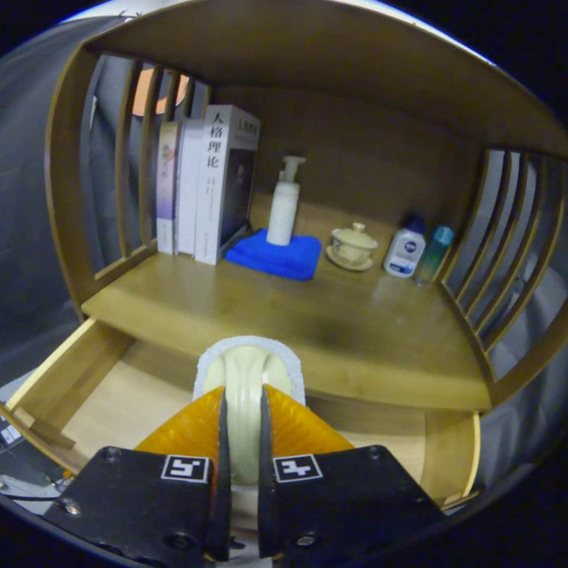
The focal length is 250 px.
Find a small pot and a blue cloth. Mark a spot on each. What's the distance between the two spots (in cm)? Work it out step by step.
Small pot: at (354, 245), depth ≈ 38.2 cm
Blue cloth: at (288, 261), depth ≈ 37.7 cm
Gap across the image ≈ 11.7 cm
Depth gap = 38.2 - 37.7 = 0.5 cm
Straight-line distance = sqrt(gap across the image^2 + depth gap^2) = sqrt(11.7^2 + 0.5^2) = 11.7 cm
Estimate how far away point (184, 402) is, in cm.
29.1
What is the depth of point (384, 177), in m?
0.369
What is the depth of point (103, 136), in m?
0.701
